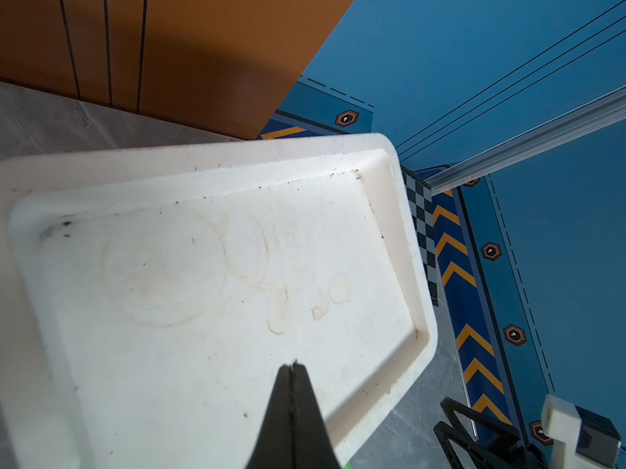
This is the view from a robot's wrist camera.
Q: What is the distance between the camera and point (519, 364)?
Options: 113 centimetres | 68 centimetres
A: 68 centimetres
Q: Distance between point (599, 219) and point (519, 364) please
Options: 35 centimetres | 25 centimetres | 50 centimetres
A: 35 centimetres
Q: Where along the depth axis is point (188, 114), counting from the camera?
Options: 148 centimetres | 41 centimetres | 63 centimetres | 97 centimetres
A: 41 centimetres
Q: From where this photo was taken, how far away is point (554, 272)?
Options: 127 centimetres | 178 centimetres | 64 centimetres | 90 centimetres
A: 64 centimetres
